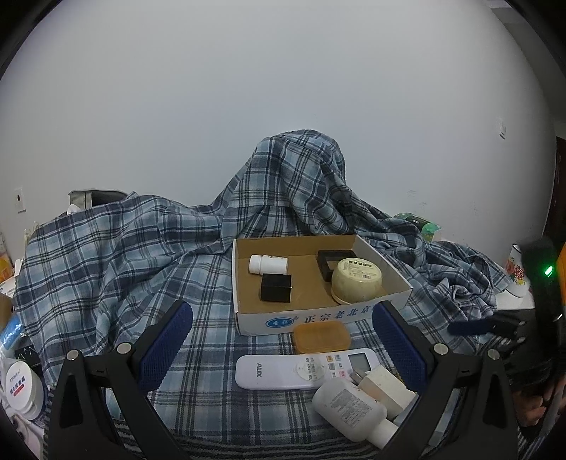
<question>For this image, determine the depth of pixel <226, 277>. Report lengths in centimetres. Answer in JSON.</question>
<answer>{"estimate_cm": 32.9}</answer>
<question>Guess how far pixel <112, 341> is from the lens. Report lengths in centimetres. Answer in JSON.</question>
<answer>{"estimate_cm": 17.6}</answer>
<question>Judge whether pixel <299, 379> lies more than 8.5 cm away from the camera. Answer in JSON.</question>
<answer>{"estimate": true}</answer>
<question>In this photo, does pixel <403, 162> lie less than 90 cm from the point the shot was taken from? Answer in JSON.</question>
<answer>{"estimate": true}</answer>
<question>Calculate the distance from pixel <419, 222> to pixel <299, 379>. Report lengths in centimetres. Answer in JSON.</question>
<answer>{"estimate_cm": 50.8}</answer>
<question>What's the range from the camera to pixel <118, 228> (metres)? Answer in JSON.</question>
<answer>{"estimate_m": 0.301}</answer>
